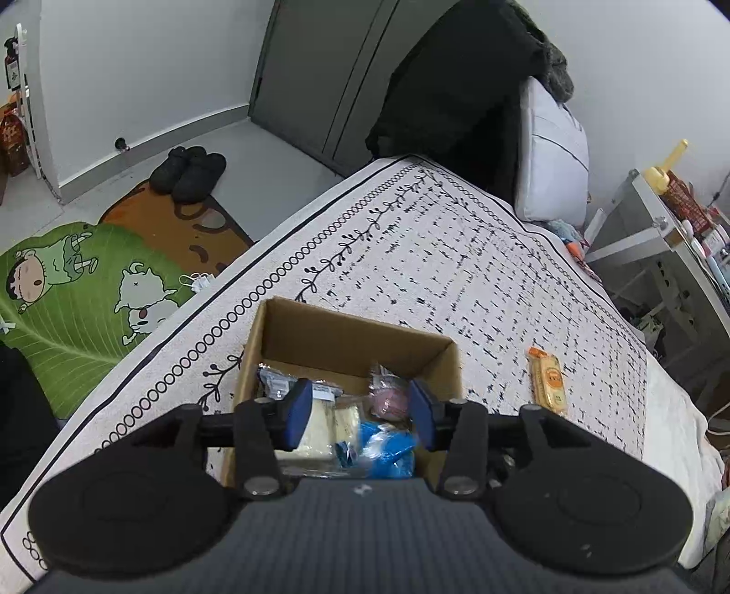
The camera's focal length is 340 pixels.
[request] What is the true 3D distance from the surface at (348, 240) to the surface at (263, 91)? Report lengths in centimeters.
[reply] About 123.5 centimeters.
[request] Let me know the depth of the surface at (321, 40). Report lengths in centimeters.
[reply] About 95.5 centimeters.
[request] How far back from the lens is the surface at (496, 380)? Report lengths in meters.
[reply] About 0.369 meters.
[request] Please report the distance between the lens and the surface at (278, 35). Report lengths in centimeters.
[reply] About 100.9 centimeters.
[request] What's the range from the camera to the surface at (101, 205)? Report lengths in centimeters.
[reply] About 81.3 centimeters.
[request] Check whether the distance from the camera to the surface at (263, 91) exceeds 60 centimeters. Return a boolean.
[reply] True
